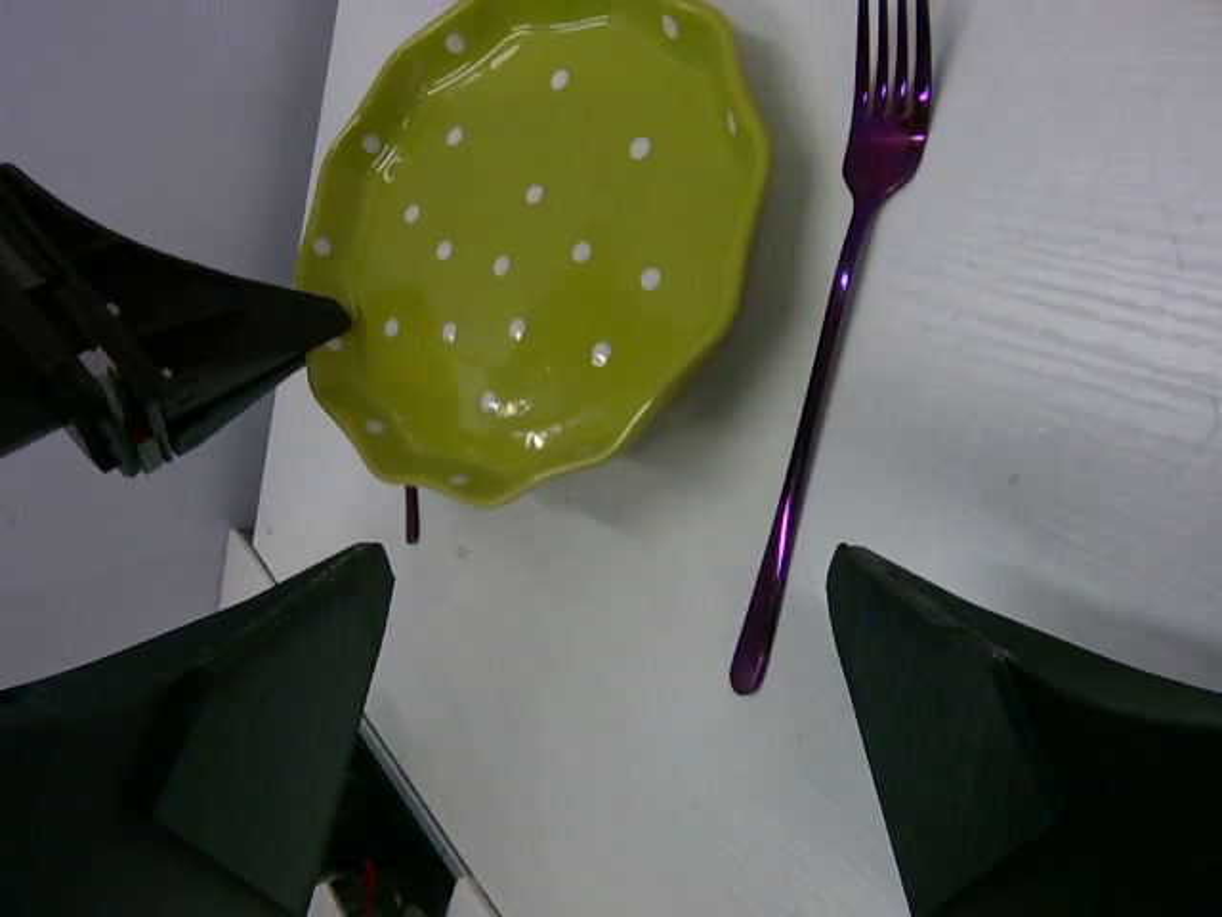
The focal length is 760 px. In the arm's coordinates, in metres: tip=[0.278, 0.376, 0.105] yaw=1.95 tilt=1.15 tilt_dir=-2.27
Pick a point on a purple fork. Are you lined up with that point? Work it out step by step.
Purple fork: pixel (888, 132)
Spot straight below the gripper: (859, 545)
Gap right in the picture ~ 0.016 m
Gap up in the picture ~ 0.116 m
Picture right, in the arm's axes = (cos(yaw), sin(yaw)) = (cos(1.95), sin(1.95)) = (-0.370, 0.929)
Picture up, in the arm's axes = (-sin(yaw), cos(yaw)) = (-0.929, -0.370)
Move = gap right * picture right + gap up * picture up = 0.016 * (-0.370, 0.929) + 0.116 * (-0.929, -0.370) = (-0.114, -0.028) m
New position = tip + move = (0.278, 0.376) + (-0.114, -0.028) = (0.164, 0.348) m
Length of the move = sqrt((-0.114)**2 + (-0.028)**2) = 0.117 m
Lined up (within 0.02 m)? 0.117 >= 0.02, so no
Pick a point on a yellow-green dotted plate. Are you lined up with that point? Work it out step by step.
Yellow-green dotted plate: pixel (541, 186)
Spot straight below the gripper: (859, 545)
Gap right in the picture ~ -0.105 m
Gap up in the picture ~ 0.132 m
Picture right, in the arm's axes = (cos(yaw), sin(yaw)) = (cos(1.95), sin(1.95)) = (-0.370, 0.929)
Picture up, in the arm's axes = (-sin(yaw), cos(yaw)) = (-0.929, -0.370)
Move = gap right * picture right + gap up * picture up = -0.105 * (-0.370, 0.929) + 0.132 * (-0.929, -0.370) = (-0.084, -0.146) m
New position = tip + move = (0.278, 0.376) + (-0.084, -0.146) = (0.194, 0.230) m
Length of the move = sqrt((-0.084)**2 + (-0.146)**2) = 0.168 m
Lined up (within 0.02 m)? 0.168 >= 0.02, so no
